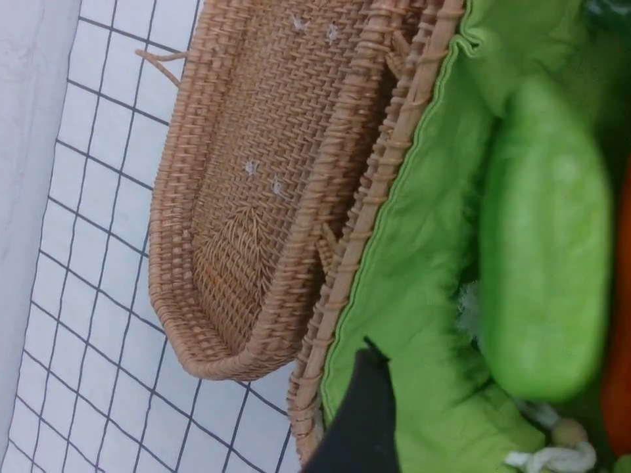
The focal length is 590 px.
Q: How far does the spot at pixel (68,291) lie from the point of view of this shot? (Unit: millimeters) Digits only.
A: 501
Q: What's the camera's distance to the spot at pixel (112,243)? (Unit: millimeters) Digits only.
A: 466
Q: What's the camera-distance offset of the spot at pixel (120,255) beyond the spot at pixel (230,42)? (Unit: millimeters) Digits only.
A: 105
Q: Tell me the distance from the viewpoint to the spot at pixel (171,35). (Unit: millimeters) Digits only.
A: 429
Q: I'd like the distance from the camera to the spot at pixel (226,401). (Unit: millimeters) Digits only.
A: 408
